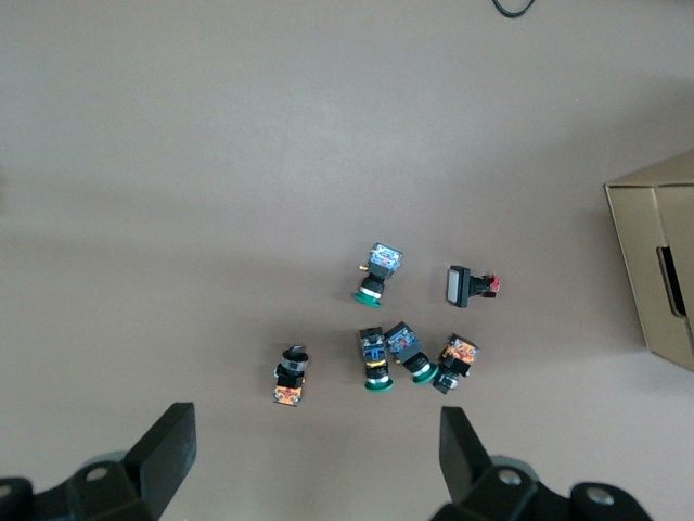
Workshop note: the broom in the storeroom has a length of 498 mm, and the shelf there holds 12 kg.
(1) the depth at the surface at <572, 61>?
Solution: 52.6 centimetres
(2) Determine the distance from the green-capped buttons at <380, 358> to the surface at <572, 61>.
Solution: 45.0 centimetres
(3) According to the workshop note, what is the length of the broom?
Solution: The broom is 498 mm long.
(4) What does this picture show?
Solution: A robot gripper's two dark fingers reach over a pale grey surface where several small electronic parts, some with green ends, lie scattered near a brown box.
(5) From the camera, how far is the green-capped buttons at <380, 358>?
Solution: 54.1 centimetres
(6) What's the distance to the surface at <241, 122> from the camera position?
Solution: 52.3 centimetres
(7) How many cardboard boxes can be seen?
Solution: There is one cardboard box.
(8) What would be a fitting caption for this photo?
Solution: Small electronic parts below a gripper
